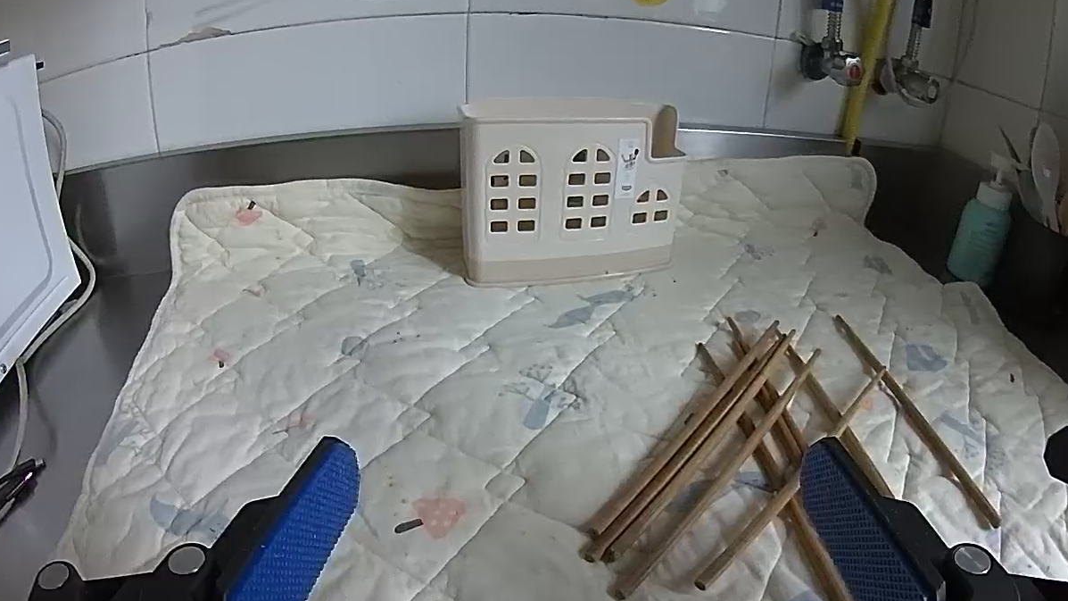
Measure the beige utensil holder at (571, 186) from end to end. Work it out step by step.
True size ≈ 16.6 cm
Endpoints: (573, 98), (573, 280)
Size in the image = 280 - 98 = 182 px
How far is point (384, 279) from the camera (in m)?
0.454
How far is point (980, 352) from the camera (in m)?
0.397
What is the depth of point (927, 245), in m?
0.637
